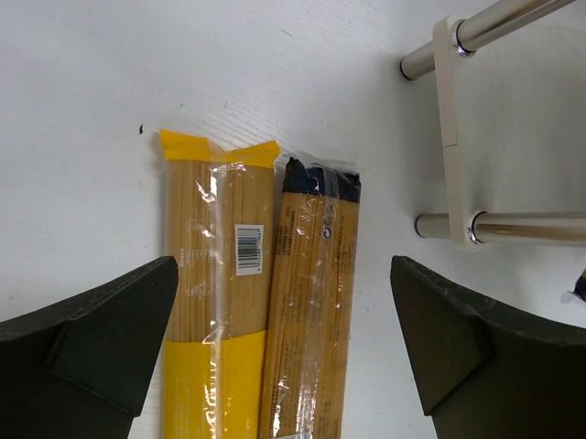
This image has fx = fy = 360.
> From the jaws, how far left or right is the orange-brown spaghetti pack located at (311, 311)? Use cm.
right: 1.9 cm
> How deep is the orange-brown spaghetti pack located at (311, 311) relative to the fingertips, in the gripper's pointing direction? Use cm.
4.3 cm
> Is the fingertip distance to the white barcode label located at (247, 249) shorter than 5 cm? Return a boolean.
false
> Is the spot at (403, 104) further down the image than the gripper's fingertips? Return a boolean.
false
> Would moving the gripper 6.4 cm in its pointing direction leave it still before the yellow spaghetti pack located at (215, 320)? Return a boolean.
false
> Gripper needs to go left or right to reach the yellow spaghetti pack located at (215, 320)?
left
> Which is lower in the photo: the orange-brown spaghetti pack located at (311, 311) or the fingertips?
the orange-brown spaghetti pack located at (311, 311)
